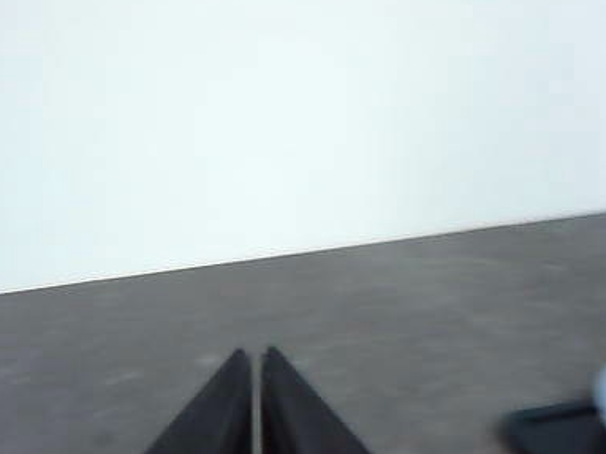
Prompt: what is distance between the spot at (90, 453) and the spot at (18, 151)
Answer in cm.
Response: 33.6 cm

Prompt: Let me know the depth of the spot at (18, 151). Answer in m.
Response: 0.712 m

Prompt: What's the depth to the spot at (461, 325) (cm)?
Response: 68.9 cm

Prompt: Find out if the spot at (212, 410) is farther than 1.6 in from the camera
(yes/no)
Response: yes

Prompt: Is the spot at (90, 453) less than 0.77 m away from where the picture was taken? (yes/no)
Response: yes

